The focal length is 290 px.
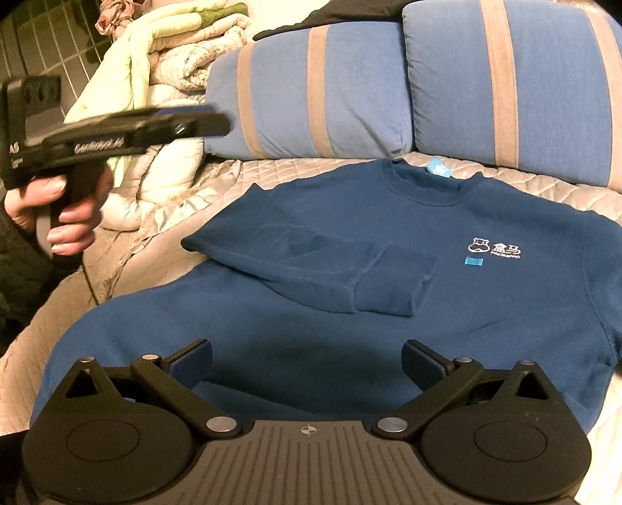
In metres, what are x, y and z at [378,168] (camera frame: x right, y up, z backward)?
(0.123, 0.175, -0.465)

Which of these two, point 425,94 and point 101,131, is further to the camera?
point 425,94

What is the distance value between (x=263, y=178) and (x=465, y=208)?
0.46m

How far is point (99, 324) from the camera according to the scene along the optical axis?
26.1 cm

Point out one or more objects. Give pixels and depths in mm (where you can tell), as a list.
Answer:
- quilted grey bedspread (295, 166): 645 mm
- sweatshirt (427, 342)

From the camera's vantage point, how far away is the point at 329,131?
56.3 centimetres

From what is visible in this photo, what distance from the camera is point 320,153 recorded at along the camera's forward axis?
62.2 centimetres

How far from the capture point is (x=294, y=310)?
0.941 feet

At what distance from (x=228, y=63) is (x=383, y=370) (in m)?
0.78

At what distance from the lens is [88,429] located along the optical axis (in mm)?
44

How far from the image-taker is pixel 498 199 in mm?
313

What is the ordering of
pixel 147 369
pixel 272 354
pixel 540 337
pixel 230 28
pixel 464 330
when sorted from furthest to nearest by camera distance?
pixel 230 28
pixel 272 354
pixel 464 330
pixel 540 337
pixel 147 369

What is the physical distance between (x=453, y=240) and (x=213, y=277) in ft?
1.00

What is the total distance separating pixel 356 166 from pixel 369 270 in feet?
0.89

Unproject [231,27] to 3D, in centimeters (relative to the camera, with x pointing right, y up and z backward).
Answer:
(-26.1, 85.7, -73.6)

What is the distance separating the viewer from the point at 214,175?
2.387ft

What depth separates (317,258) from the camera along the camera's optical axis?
1.125 feet
